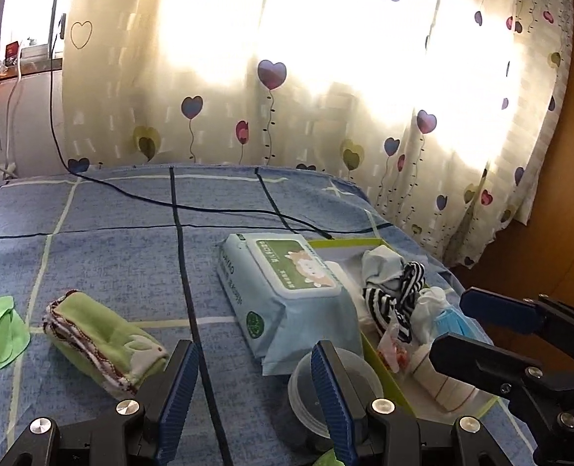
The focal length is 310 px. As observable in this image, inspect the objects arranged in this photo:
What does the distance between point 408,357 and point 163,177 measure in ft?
1.497

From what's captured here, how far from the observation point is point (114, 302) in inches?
10.19

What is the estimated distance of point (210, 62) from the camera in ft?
1.611

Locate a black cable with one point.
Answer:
(205, 210)

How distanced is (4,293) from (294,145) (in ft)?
1.939

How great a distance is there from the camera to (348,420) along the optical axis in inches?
2.77

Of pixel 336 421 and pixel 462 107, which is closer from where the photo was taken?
pixel 336 421

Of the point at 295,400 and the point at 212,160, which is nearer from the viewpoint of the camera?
the point at 295,400

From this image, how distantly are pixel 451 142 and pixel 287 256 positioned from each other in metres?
0.714

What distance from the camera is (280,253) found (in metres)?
0.288

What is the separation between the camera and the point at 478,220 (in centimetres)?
89.2

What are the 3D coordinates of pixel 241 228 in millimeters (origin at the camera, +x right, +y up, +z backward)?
(-63, 6, -419)

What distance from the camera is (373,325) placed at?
1.004 feet

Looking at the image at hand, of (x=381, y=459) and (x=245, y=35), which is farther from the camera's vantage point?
(x=245, y=35)

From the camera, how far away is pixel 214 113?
0.544 meters

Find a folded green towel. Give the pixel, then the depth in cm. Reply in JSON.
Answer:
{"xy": [101, 340], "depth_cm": 19.1}

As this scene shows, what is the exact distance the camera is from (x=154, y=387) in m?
0.079

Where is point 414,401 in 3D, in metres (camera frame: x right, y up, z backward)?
(0.133, -0.161, -0.250)

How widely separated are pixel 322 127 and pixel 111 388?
0.612 metres
